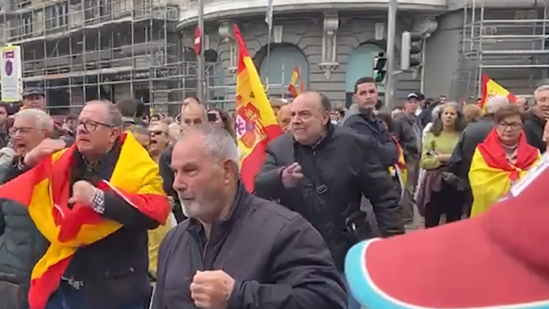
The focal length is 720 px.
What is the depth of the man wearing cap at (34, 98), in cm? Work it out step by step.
Endpoints: (22, 99), (45, 99)
Physical span ≈ 21.3 cm
Span in pixels = 45 - 22 = 23 px
Depth = focal length · physical span / span in pixels = 720 · 21.3 / 23 = 666.8 cm
